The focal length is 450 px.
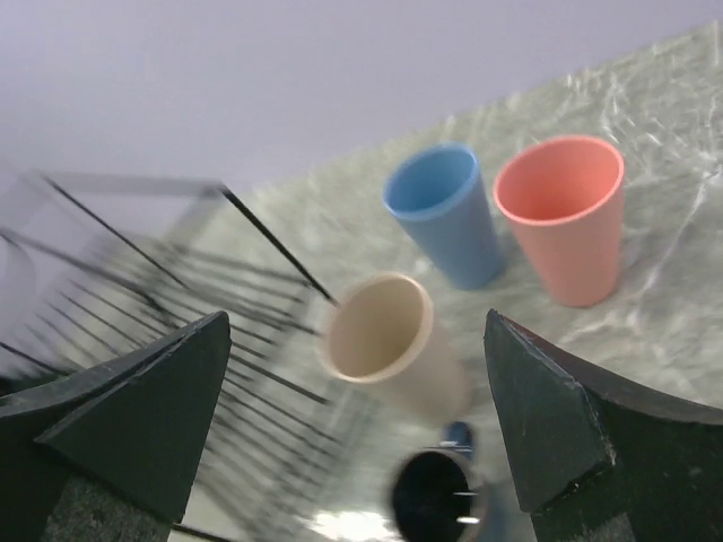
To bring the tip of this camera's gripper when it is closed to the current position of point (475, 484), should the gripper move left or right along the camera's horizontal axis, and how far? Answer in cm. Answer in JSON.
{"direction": "right", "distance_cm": 6.8}

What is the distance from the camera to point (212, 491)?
1.492ft

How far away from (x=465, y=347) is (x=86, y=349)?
68.6 cm

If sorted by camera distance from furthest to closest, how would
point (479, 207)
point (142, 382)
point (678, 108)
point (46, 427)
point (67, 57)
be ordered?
point (67, 57) > point (678, 108) > point (479, 207) > point (142, 382) > point (46, 427)

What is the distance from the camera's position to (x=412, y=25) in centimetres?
56.2

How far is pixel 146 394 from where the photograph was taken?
0.096 metres

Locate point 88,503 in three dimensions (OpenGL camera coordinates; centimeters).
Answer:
(-5.0, -4.1, -7.7)

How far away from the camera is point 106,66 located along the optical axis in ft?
2.120

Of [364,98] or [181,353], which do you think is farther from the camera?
[364,98]

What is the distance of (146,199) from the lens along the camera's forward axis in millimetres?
865

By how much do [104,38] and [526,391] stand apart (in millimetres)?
739

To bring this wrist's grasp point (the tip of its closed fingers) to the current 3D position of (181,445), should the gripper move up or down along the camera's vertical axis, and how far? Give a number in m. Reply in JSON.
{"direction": "down", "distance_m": 0.027}

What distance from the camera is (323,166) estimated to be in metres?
0.747

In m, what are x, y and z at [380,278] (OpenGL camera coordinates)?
(0.008, -0.007, -0.340)

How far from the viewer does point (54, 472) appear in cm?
6.9

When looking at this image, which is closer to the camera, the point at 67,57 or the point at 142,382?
the point at 142,382

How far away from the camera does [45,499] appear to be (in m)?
0.068

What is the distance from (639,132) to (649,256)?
0.547ft

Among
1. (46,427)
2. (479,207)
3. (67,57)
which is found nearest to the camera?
(46,427)

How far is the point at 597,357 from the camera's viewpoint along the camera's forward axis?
35.4cm

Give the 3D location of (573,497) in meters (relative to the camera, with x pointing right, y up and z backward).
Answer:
(0.038, -0.043, -0.083)

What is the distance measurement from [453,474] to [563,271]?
0.170 m

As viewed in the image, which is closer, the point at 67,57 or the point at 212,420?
the point at 212,420

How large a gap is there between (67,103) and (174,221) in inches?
10.90

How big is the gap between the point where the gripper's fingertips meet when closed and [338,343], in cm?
19.5

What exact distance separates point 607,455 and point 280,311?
529mm

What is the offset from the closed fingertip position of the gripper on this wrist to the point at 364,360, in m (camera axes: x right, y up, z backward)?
(0.001, -0.056, -0.212)
